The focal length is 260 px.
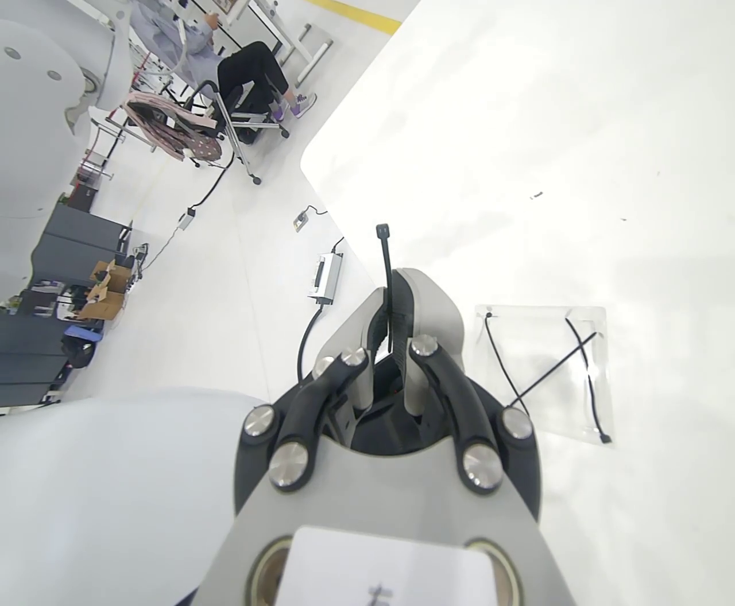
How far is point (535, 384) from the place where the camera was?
0.227 metres

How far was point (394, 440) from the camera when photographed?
0.624m

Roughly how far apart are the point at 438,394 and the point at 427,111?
1.453 feet

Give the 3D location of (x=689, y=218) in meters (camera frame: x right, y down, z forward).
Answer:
(0.238, -0.051, 0.203)

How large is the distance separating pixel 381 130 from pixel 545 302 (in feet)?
1.271

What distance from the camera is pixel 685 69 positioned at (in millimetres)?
231

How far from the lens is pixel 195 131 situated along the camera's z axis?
83.02 inches

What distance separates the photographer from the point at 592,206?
0.795ft

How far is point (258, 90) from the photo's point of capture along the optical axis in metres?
2.110

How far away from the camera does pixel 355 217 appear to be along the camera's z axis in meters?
0.420

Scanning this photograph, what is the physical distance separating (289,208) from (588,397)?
6.598ft

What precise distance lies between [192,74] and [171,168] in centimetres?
262.7

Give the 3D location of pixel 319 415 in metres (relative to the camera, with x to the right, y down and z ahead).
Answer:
(-0.019, 0.037, 0.071)

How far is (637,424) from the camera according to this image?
7.38 inches

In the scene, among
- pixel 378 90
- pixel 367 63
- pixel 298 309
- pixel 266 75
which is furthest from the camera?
pixel 266 75

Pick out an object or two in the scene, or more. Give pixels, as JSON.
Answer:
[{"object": "clear tray", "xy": [546, 345]}, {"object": "black zip tie", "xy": [386, 264]}]

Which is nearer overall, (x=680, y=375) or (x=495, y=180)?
(x=680, y=375)

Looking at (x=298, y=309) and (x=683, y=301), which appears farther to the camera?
(x=298, y=309)
